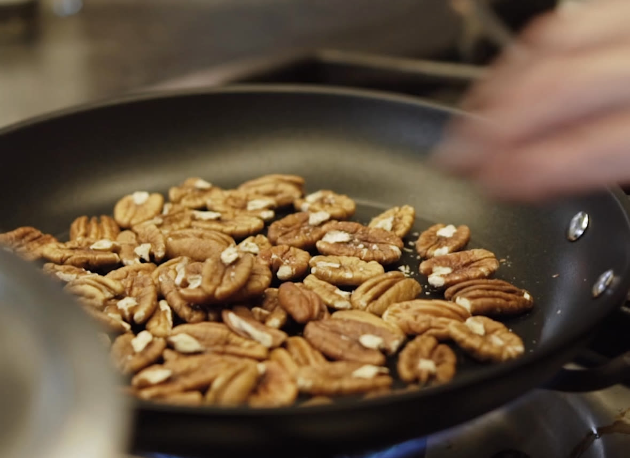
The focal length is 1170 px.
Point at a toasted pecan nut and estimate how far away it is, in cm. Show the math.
Location: (179, 375)
Opposite edges: (132, 385), (234, 363)
Size in the image = sqrt((234 - 132)^2 + (385 - 363)^2) = 104 px
Real size: about 3.2 cm
Depth = focal length * real size / size in the image = 1170 * 3.2 / 104 = 36.0 cm
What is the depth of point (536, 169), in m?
0.35
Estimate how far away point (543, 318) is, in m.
0.41
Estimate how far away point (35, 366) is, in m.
0.25
